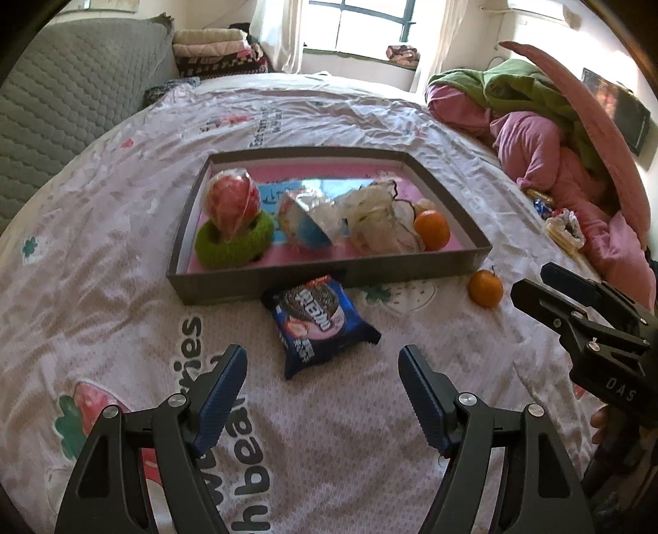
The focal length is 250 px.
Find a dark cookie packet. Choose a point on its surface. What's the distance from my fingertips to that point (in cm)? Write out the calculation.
Where the fingertips would meet: pixel (324, 348), depth ≈ 13.1 cm
Dark cookie packet: pixel (316, 318), depth ≈ 17.0 cm
Forward = object depth - fingertip depth = 17.0 - 13.1 = 3.9 cm
Right of the fingertips ≈ -0.6 cm
Down from the fingertips ≈ -1.0 cm
Straight-line distance = √(forward² + right² + down²) = √(3.9² + (-0.6)² + (-1.0)²) = 4.1 cm
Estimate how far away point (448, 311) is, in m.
0.204
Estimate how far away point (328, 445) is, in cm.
13.2
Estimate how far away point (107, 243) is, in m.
0.208
